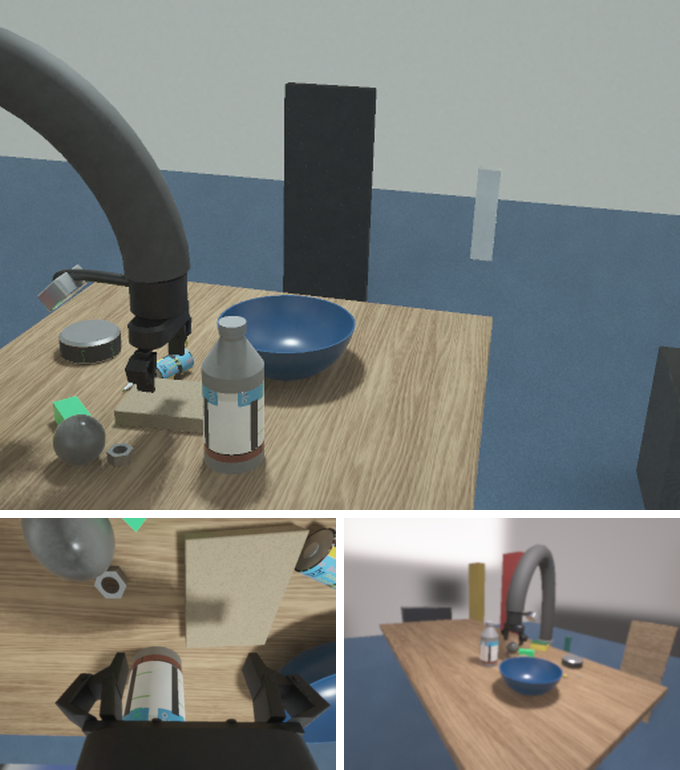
<question>ok so the spot at pixel (214,547) and the ball at (71,545), which one is further away from the camera in this shot</question>
<answer>spot at pixel (214,547)</answer>
<question>Depth reading at the nut at (110,589)? Use inches. Number only.</question>
<answer>7</answer>
<question>Tell me the distance between the camera and the box at (237,583). Use inches. Number only.</question>
<answer>6</answer>
<question>closest to cam between the spot at pixel (187,703) and the bowl at (313,672)?</question>
<answer>bowl at (313,672)</answer>
<question>Give me the depth of the spot at pixel (246,643). Use inches. Number only.</question>
<answer>8</answer>
